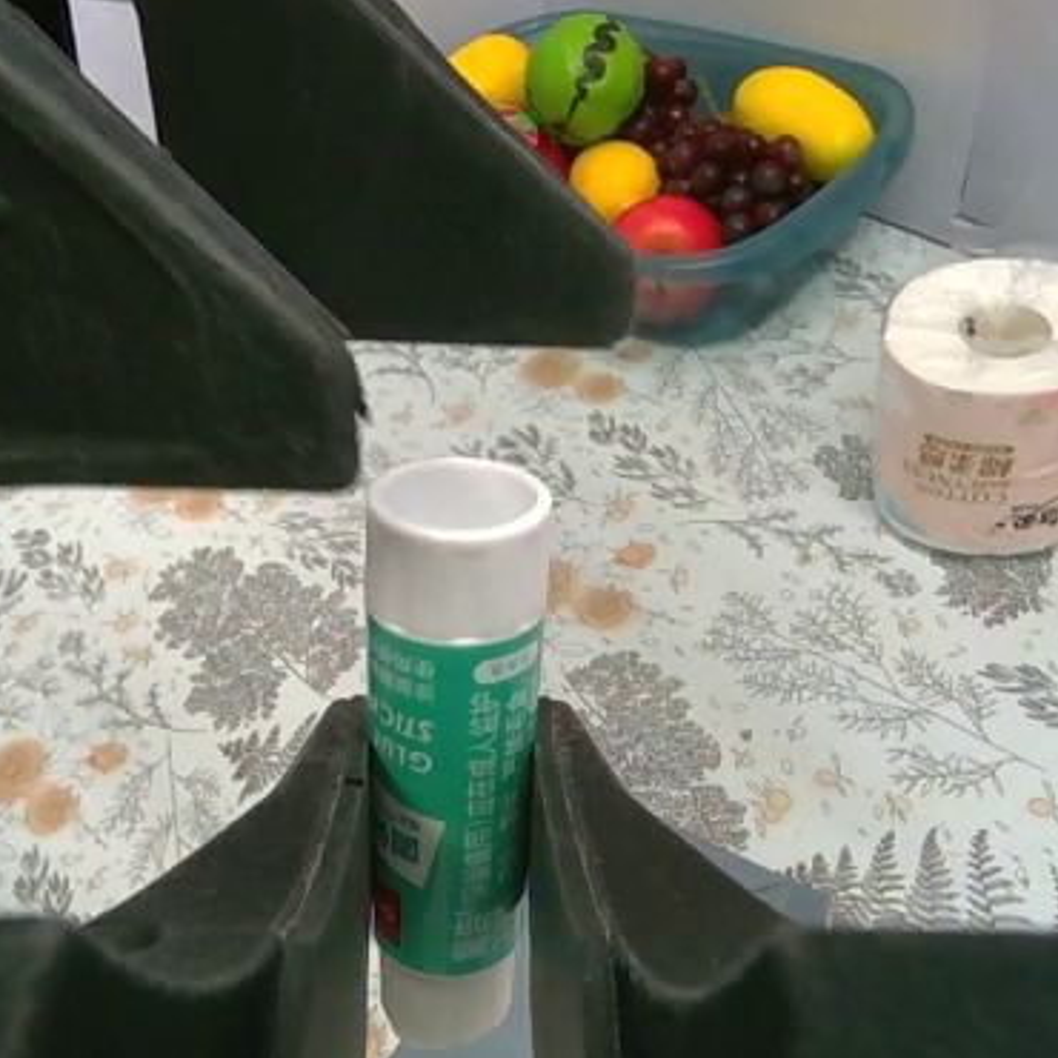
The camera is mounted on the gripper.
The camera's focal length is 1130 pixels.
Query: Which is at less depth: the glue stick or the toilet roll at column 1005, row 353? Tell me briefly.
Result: Closer: the glue stick
